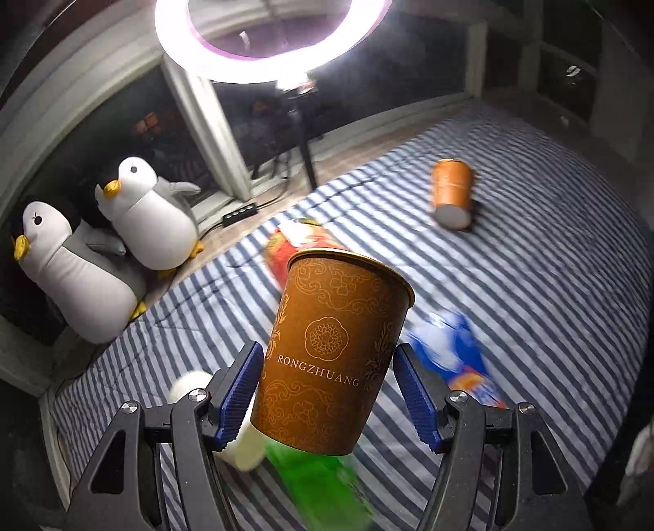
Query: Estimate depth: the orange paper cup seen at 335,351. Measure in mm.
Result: 97
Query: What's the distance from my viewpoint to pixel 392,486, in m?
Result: 0.179
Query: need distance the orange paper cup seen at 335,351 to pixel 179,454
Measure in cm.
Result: 6.9
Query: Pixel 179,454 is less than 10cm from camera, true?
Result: Yes
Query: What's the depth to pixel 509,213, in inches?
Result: 12.9
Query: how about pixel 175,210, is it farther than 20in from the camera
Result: No
